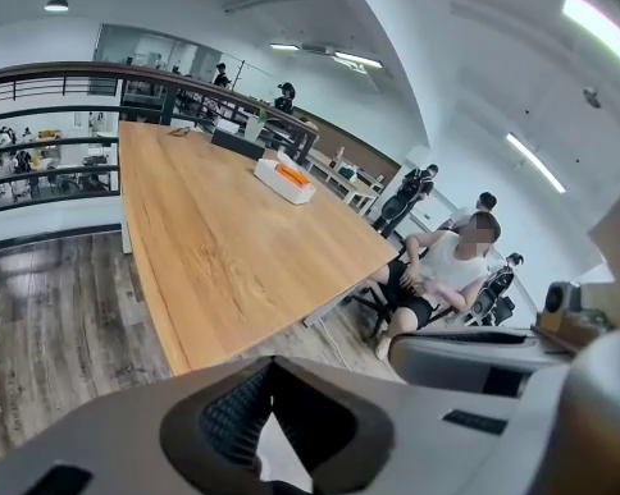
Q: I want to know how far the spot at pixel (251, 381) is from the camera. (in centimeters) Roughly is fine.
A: Looks like 7 centimeters.
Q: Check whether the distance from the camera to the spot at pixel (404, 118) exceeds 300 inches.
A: No
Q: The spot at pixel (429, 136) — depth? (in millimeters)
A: Depth: 3805 millimeters.
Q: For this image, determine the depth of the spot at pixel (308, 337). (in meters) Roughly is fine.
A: 1.22 meters from the camera.
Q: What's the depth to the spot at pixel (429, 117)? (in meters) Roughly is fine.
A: It's about 3.33 meters away.
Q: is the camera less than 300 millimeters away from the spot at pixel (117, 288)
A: No
